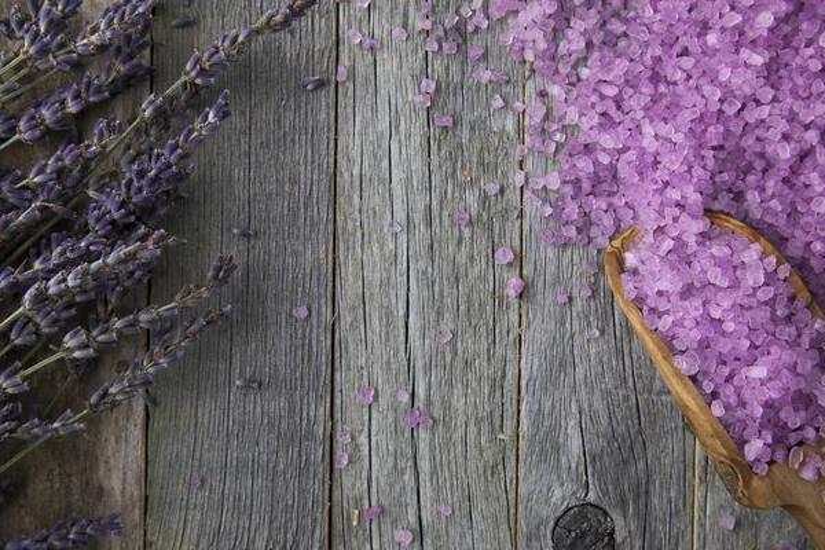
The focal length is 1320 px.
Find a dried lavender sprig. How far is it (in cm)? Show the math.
Location: (129, 323)
Edges: (0, 389), (237, 266)
Size in the image = √((237 - 0)² + (389 - 266)²) = 267 px
Physical size ≈ 8.0 cm
Depth = focal length · physical size / size in the image = 1320 · 8.0 / 267 = 39.6 cm
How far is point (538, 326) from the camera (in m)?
0.433
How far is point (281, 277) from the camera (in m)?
0.431
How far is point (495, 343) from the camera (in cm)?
43.3
